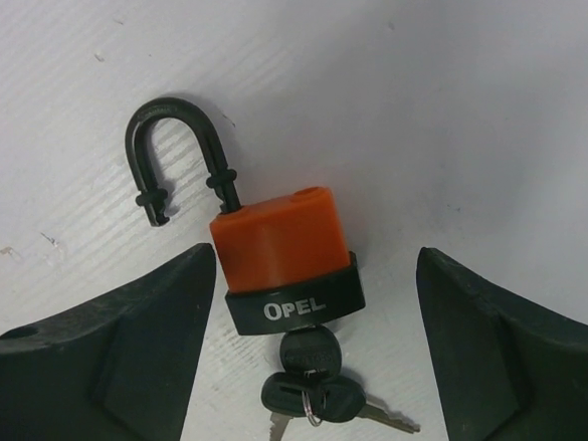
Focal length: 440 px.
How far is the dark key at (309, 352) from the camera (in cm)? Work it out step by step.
Real size ≈ 2.2 cm
Edge pixels: (280, 352), (341, 352)
Size in the image = 341 - 280 = 61 px
Depth = focal length × real size / size in the image = 440 × 2.2 / 61 = 15.9 cm
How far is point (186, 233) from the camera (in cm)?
15.9
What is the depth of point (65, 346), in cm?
6.4
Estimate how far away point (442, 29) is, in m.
0.143
